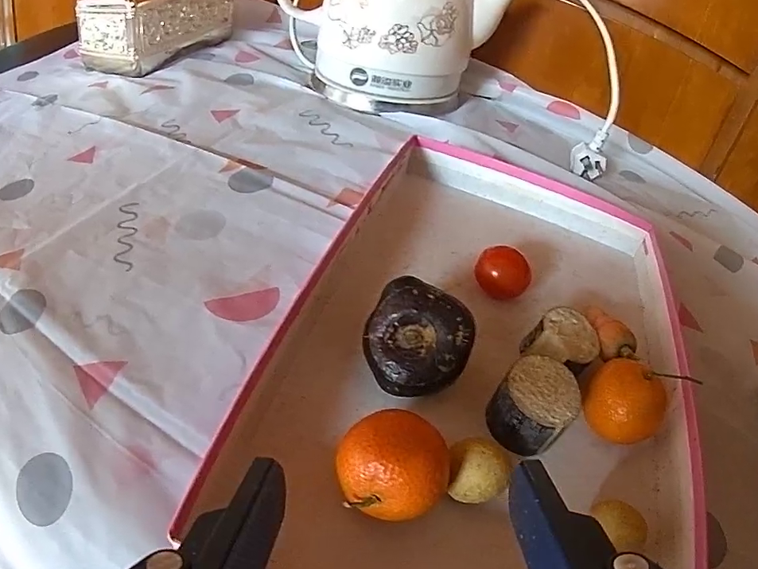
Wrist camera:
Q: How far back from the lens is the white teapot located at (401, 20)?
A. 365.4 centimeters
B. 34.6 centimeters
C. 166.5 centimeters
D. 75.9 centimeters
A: B.
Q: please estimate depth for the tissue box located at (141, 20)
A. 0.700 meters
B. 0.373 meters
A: B.
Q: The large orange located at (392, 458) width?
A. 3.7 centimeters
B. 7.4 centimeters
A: A.
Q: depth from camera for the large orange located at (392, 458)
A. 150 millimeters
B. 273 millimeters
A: A.
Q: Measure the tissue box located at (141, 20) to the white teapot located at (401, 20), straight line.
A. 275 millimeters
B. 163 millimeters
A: A.
